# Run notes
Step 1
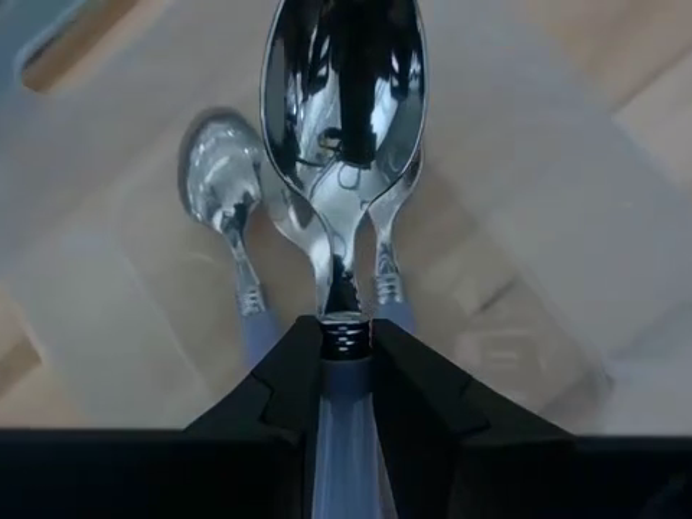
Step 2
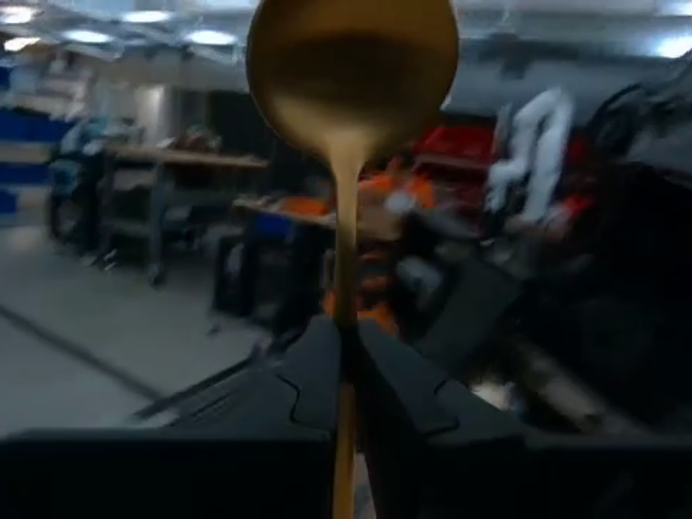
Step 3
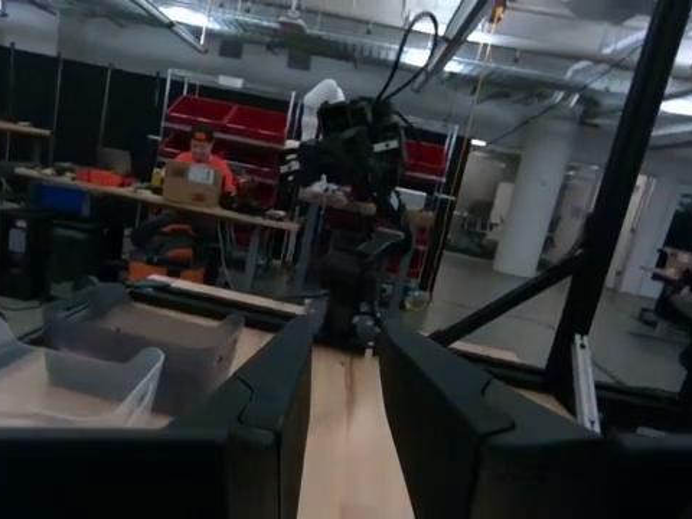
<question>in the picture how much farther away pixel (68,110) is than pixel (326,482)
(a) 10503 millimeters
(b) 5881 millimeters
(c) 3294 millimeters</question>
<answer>(c) 3294 millimeters</answer>
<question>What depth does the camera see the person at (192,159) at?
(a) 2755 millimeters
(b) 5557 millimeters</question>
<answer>(a) 2755 millimeters</answer>
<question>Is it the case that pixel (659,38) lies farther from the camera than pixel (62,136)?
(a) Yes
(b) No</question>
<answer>(b) No</answer>
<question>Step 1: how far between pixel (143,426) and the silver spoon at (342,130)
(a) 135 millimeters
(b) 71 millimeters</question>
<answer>(a) 135 millimeters</answer>
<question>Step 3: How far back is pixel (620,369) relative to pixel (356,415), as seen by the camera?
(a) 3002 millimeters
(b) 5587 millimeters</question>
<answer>(a) 3002 millimeters</answer>
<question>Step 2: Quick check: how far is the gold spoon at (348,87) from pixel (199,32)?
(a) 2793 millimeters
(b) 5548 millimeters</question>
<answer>(b) 5548 millimeters</answer>
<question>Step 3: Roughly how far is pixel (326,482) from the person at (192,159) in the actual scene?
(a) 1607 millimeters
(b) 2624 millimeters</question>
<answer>(b) 2624 millimeters</answer>
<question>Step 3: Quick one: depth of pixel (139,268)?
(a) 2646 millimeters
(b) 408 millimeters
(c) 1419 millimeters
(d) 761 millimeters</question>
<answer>(a) 2646 millimeters</answer>
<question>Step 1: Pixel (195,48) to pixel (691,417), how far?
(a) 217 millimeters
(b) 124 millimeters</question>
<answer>(a) 217 millimeters</answer>
